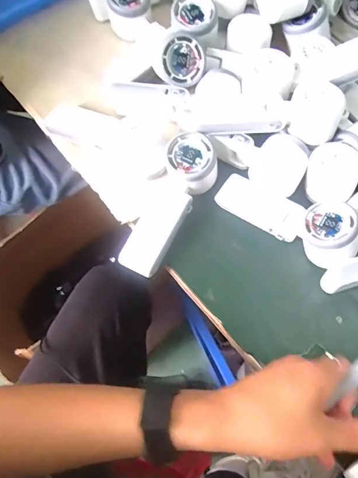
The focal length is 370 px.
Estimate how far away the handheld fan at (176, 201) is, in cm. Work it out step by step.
Opposite edges: (205, 135), (142, 276)
Real size ≈ 17.7 cm
Size in pixels = √((205 - 142)² + (276 - 135)²) = 154 px
Distance from the camera = focal length · real size / size in pixels = 370 · 17.7 / 154 = 42.5 cm
